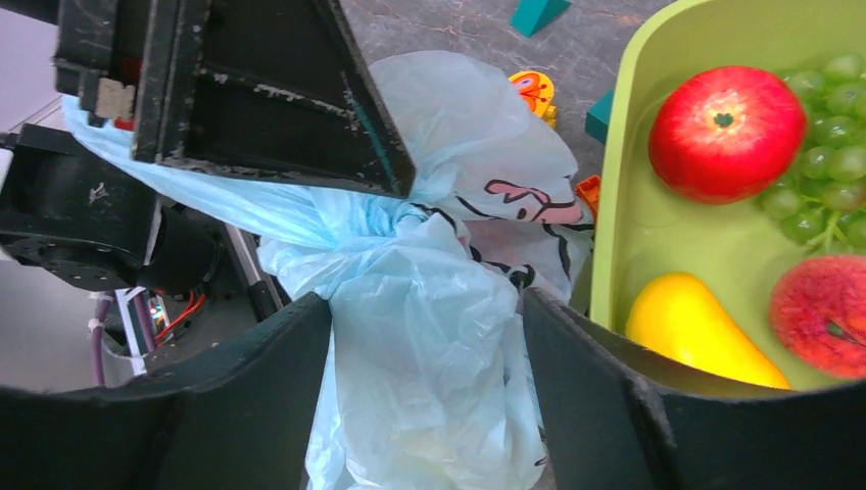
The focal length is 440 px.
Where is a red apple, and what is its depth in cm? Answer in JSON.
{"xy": [729, 128], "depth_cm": 23.1}
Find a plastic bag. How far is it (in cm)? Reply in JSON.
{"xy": [416, 265], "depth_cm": 14.1}
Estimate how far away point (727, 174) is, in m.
0.238
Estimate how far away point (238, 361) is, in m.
0.084
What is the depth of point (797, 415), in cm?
4.2
